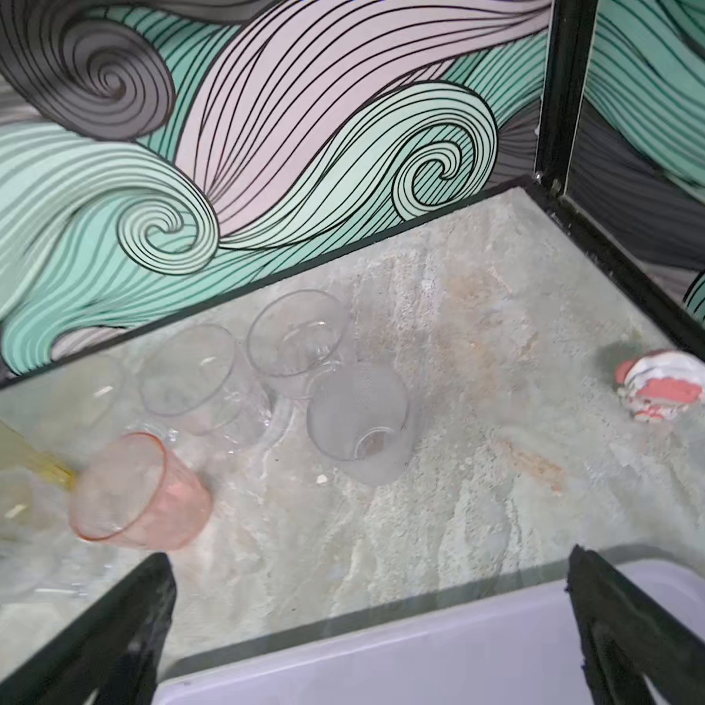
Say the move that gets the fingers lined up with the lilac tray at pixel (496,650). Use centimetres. right 8.1, down 17.9
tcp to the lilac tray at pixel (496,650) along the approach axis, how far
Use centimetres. 7.8
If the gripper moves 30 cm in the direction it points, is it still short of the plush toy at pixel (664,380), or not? no
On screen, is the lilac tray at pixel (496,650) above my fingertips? no
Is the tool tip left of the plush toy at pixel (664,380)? yes
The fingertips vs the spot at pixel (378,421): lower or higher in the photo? lower
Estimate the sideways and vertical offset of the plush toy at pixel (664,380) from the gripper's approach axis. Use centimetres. right 19.9, down 4.9
